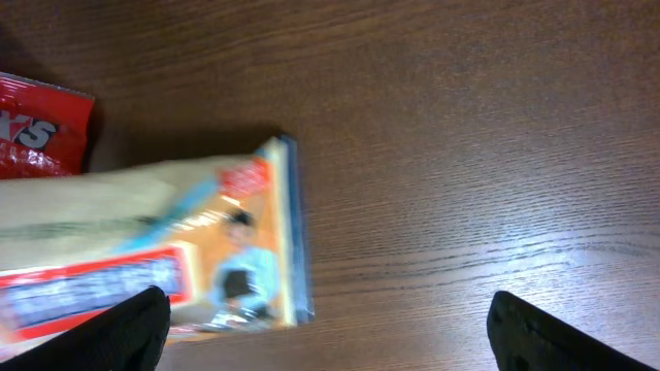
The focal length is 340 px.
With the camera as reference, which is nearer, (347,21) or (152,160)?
(347,21)

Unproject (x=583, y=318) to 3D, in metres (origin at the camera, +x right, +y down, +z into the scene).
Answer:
(0.186, 0.098, 0.241)

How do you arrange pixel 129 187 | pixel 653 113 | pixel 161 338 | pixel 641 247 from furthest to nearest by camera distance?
pixel 641 247 → pixel 653 113 → pixel 129 187 → pixel 161 338

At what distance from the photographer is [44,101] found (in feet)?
0.666

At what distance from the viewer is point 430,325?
0.248 metres

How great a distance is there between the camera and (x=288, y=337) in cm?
25.7

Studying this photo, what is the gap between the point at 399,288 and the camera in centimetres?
24.1

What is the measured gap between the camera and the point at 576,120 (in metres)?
0.204

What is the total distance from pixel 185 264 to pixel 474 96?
19.8 cm

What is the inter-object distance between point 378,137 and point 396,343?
15.8 cm

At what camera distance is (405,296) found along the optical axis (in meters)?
0.242

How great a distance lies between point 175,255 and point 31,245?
0.065 m

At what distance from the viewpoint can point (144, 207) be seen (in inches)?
7.02

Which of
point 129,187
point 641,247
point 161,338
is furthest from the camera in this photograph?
point 641,247

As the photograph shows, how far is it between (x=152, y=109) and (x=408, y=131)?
0.542 ft

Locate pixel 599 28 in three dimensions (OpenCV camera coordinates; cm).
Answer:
(15.6, -8.9, 19.0)

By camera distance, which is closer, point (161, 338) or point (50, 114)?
point (161, 338)

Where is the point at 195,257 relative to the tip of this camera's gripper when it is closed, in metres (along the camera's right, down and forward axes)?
(-0.075, 0.007, 0.095)

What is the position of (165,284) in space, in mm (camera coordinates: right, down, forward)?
(-92, 58, 191)

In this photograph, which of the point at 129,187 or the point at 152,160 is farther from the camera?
the point at 152,160

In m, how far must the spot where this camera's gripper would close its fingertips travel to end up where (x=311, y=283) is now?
0.154

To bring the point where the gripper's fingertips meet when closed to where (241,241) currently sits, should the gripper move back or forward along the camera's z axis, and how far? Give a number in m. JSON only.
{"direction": "forward", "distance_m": 0.097}

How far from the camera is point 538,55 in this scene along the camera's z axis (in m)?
0.195

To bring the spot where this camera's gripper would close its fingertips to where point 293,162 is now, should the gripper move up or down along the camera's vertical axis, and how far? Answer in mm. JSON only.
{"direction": "up", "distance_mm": 49}

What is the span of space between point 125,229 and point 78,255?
24 mm

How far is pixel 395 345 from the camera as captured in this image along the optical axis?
25.5 centimetres

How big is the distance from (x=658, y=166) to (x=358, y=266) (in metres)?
0.201
